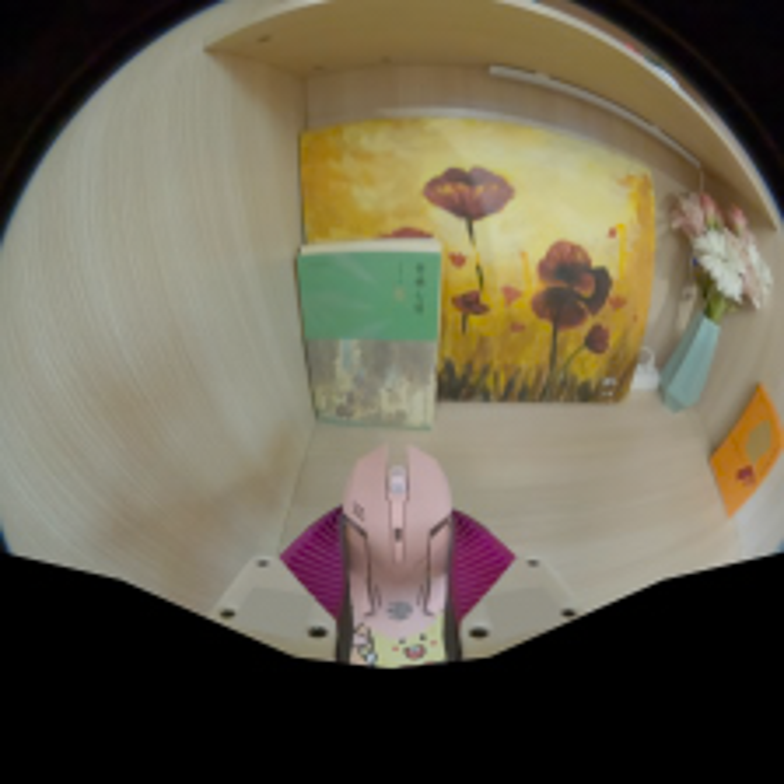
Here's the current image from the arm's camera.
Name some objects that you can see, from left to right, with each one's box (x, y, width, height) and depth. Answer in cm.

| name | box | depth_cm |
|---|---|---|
| green book | [298, 238, 143, 189] | 34.8 |
| yellow poppy painting | [301, 119, 353, 283] | 31.0 |

